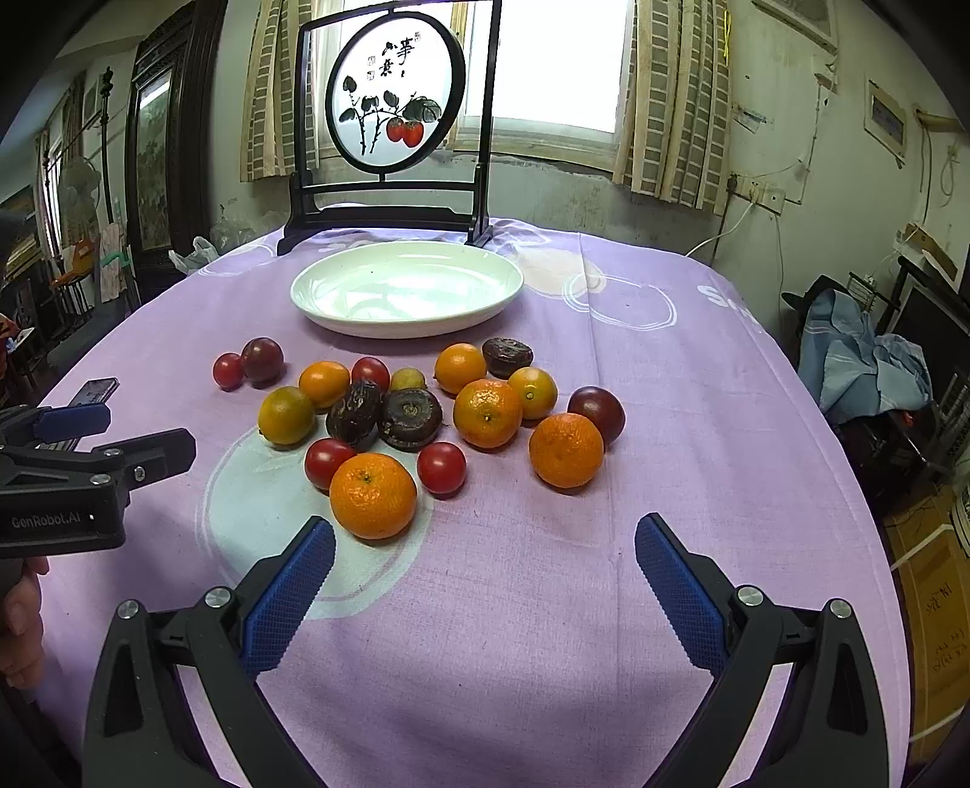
Input: Tell me the x, y and z of the large round orange mandarin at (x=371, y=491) as seen from the camera, in metres, with x right, y down, z forward.
Output: (-0.056, 0.038, 0.172)
